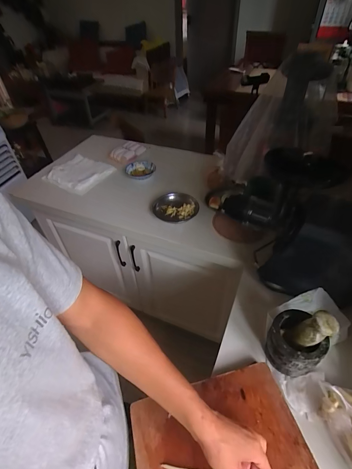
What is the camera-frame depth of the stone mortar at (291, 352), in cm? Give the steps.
Edge pixels: (296, 309), (296, 377)
Actual size across the view ≈ 13.7 cm
Apparent size = 377 - 309 = 68 px
Focal length ≈ 260 px
Depth = focal length × actual size / apparent size = 260 × 13.7 / 68 = 52.4 cm
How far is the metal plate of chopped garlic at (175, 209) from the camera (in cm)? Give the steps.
Edge pixels: (151, 210), (199, 205)
Actual size across the view ≈ 16.5 cm
Apparent size = √((199 - 151)² + (210 - 205)²) = 48 px
Depth = focal length × actual size / apparent size = 260 × 16.5 / 48 = 89.4 cm
